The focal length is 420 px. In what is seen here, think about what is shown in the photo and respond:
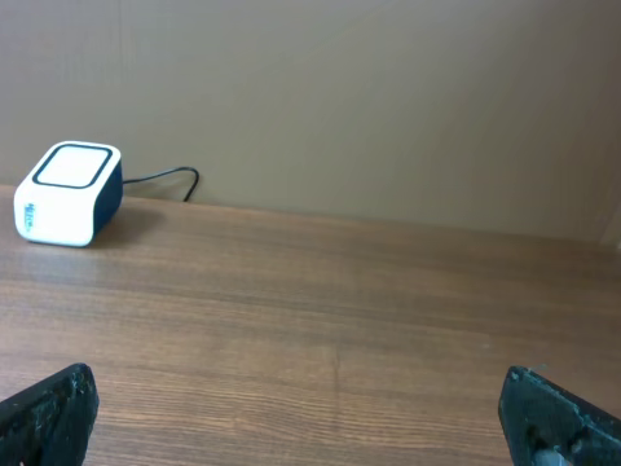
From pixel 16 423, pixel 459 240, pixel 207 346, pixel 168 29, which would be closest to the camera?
pixel 16 423

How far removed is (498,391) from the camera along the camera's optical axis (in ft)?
1.18

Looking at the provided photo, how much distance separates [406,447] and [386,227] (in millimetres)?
377

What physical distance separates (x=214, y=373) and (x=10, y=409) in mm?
280

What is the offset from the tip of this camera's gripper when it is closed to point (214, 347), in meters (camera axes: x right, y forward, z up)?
(-0.080, 0.265, -0.064)

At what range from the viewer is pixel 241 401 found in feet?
1.03

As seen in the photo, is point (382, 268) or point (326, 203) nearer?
point (382, 268)

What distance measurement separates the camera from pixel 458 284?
51.3 centimetres

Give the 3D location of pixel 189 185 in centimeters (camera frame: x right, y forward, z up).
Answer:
(-18.0, 62.0, 7.0)

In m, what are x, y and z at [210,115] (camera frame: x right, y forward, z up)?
(-0.139, 0.576, 0.162)

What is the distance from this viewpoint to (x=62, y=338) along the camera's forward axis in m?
0.34

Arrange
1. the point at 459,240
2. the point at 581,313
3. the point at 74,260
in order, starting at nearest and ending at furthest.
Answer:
the point at 74,260 → the point at 581,313 → the point at 459,240

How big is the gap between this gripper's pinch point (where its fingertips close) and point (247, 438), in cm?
22.4

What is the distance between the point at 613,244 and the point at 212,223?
0.63 metres

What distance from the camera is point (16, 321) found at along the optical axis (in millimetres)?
355

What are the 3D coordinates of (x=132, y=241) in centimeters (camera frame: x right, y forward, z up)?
(-21.6, 50.2, -1.0)

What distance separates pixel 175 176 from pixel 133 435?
410mm

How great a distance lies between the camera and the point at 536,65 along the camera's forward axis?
56.1 cm

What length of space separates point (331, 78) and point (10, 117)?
448mm

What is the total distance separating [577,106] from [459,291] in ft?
1.06

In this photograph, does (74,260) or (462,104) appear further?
(462,104)

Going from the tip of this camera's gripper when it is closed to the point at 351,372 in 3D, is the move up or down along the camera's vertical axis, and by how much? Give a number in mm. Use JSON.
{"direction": "down", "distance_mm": 83}

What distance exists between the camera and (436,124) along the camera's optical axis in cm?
59.1

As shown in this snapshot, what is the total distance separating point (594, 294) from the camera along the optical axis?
0.53m

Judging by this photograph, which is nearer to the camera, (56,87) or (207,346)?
(207,346)

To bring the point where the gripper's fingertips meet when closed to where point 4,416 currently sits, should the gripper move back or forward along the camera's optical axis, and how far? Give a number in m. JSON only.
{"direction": "back", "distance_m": 0.028}

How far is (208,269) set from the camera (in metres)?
0.47
